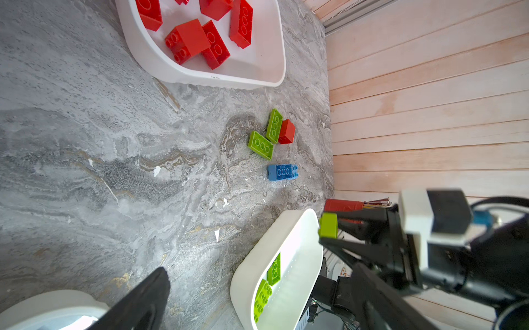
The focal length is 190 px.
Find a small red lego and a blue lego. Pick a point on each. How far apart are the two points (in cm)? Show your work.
Small red lego: pixel (287, 131), depth ~ 40.3 cm
Blue lego: pixel (280, 172), depth ~ 39.8 cm
Difference in the image plane ~ 8.6 cm
Depth difference = 40.3 - 39.8 = 0.5 cm
Total distance = sqrt(difference in the image plane**2 + depth difference**2) = sqrt(8.6**2 + 0.5**2) = 8.6 cm
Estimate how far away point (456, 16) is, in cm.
50.0
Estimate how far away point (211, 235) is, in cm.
29.1
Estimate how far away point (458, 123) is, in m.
0.527
